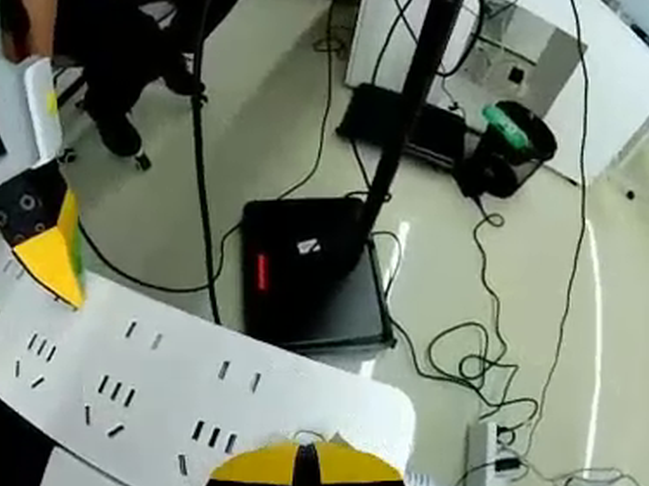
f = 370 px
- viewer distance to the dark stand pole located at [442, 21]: 373 mm.
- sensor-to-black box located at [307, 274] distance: 924 mm.
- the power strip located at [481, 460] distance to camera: 705 mm.
